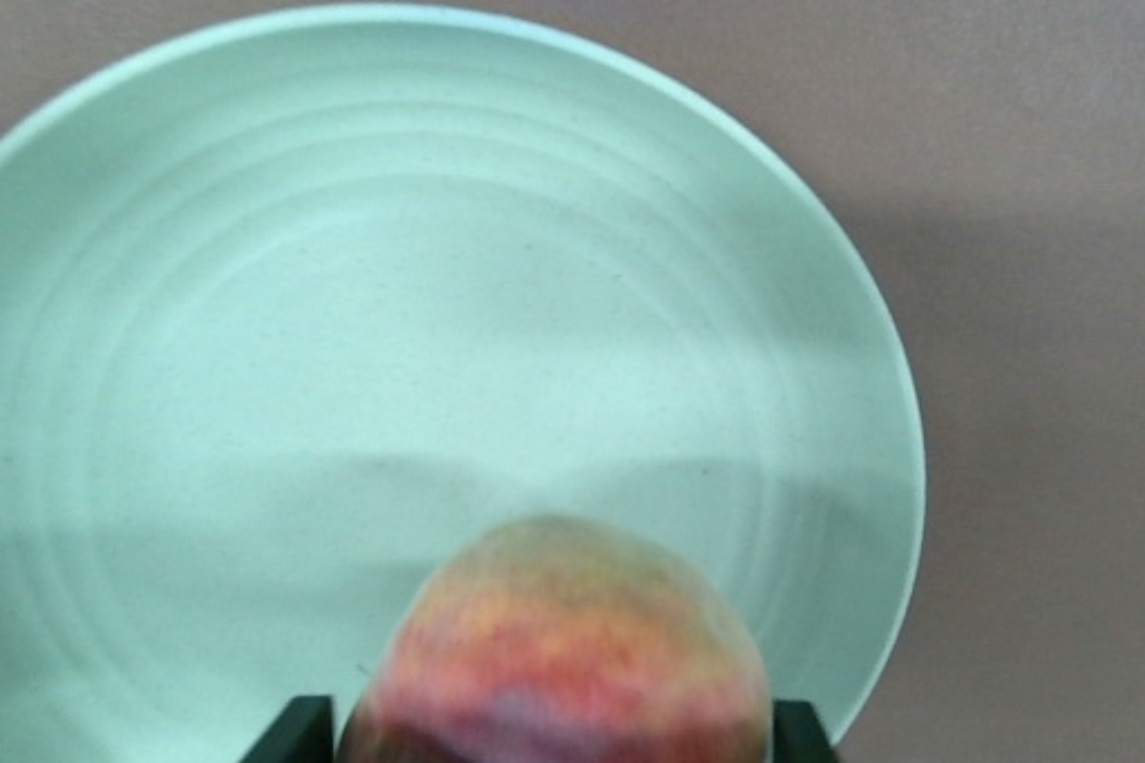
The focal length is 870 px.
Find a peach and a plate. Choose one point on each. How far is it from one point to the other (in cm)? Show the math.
Peach: at (569, 663), depth ≈ 13.0 cm
Plate: at (329, 289), depth ≈ 18.4 cm
Difference in the image plane ≈ 8.4 cm
Depth difference = 18.4 - 13.0 = 5.4 cm
Total distance = sqrt(difference in the image plane^2 + depth difference^2) = sqrt(8.4^2 + 5.4^2) = 10.0 cm
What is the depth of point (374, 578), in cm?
20.5
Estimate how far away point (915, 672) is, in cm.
23.7
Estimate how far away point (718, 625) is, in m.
0.150
